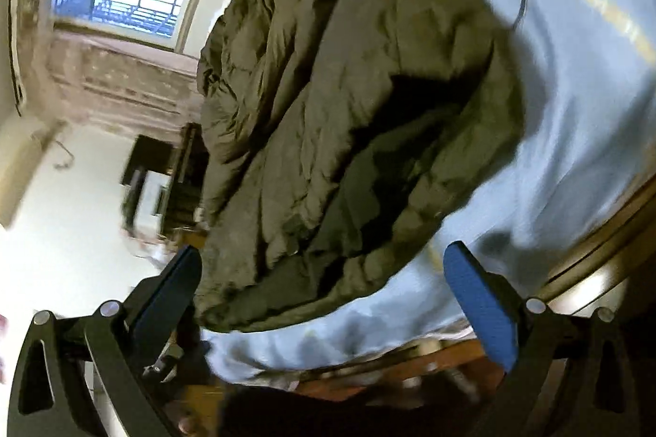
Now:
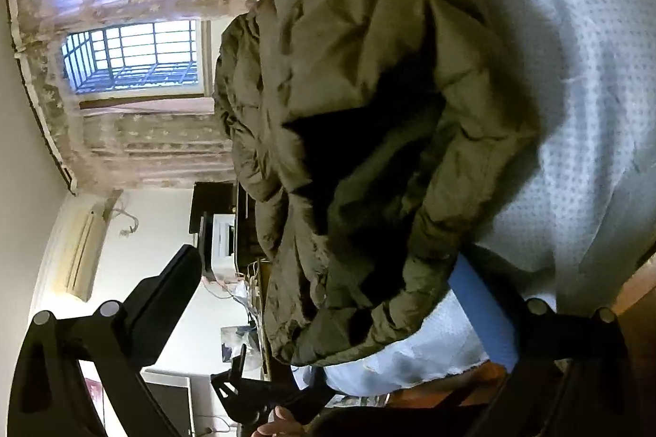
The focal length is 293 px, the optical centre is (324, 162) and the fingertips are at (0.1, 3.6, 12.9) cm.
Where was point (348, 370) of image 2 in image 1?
[283, 336]
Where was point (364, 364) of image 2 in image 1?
[307, 327]
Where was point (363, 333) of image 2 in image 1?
[329, 286]
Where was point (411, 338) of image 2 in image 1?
[373, 295]
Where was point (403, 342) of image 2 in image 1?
[364, 299]
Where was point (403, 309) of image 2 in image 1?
[380, 261]
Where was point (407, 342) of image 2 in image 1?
[367, 300]
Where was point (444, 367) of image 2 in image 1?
[388, 335]
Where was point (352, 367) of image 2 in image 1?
[290, 332]
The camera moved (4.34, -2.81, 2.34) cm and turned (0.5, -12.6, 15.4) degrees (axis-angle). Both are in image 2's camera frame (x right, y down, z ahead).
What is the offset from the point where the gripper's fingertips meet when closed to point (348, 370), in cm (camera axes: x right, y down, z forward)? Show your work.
Same point in image 1: (283, 336)
Lens distortion: too large to triangulate
Depth ≈ 26.5 cm
Right of the camera ≈ 2.7 cm
Down from the camera ≈ 23.1 cm
From the fingertips = (right, down, depth) - fingertips = (2.7, 23.1, 26.5) - (0.1, 3.6, 12.9) = (2.6, 19.5, 13.6) cm
Between the fingers? no
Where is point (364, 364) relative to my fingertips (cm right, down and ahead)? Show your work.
Same point in image 1: (307, 327)
Lens distortion: too large to triangulate
Depth ≈ 22.3 cm
Right of the camera ≈ 3.6 cm
Down from the camera ≈ 18.7 cm
From the fingertips = (right, down, depth) - fingertips = (3.6, 18.7, 22.3) - (0.1, 3.6, 12.9) = (3.5, 15.1, 9.4) cm
Between the fingers? no
